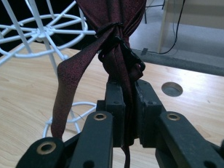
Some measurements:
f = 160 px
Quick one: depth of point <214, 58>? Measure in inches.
Roughly 60.1 in
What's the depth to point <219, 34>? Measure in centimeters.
Roughly 183.7 cm
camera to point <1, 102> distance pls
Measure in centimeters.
Roughly 38.4 cm
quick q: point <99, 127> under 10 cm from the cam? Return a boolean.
True
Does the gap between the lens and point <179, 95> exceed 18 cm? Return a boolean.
True
